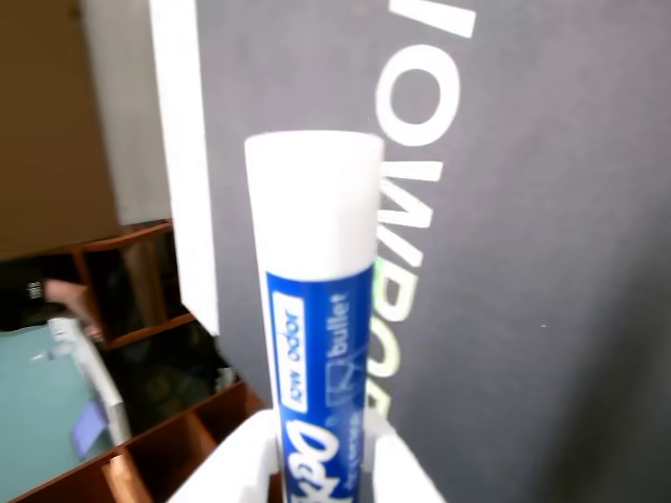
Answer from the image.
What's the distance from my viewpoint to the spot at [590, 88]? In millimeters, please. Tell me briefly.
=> From where the picture was taken, the spot at [590, 88] is about 110 mm away.
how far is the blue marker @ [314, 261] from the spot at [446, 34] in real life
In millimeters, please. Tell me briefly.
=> Measured in 3D, the distance from the spot at [446, 34] to the blue marker @ [314, 261] is 114 mm.
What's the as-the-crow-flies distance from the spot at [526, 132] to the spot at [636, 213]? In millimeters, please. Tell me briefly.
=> The real-world distance between the spot at [526, 132] and the spot at [636, 213] is approximately 42 mm.
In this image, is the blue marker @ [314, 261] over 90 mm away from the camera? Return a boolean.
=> false
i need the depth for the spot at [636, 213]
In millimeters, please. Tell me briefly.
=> The camera sees the spot at [636, 213] at a depth of 110 mm.
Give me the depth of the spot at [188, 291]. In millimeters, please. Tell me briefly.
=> Relative to the camera, the spot at [188, 291] sits at a depth of 412 mm.
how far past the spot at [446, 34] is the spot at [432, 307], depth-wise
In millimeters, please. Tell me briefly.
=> With the spot at [446, 34] set to zero depth, the spot at [432, 307] sits at 37 mm.
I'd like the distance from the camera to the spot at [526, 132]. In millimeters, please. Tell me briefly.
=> The estimated depth of the spot at [526, 132] from the camera is 126 mm.
